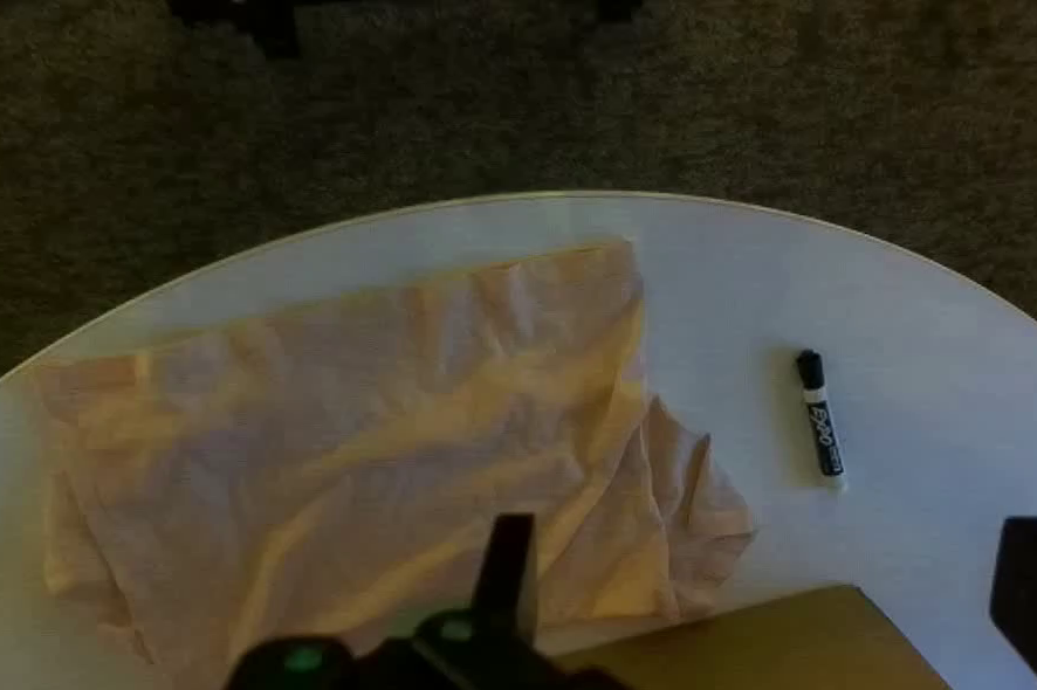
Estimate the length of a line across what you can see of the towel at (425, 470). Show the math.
Actual size: about 44.2 cm
Edges: (47, 541), (677, 423)
Size in the image = sqrt((677 - 47)^2 + (541 - 423)^2) = 641 px
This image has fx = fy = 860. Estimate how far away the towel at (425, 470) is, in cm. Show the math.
Depth = focal length * actual size / size in the image = 860 * 44.2 / 641 = 59.3 cm
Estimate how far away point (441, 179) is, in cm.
122.9
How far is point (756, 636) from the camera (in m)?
0.68
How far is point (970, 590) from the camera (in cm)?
74.7
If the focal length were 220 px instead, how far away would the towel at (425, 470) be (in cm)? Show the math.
Depth = focal length * actual size / size in the image = 220 * 44.2 / 641 = 15.2 cm
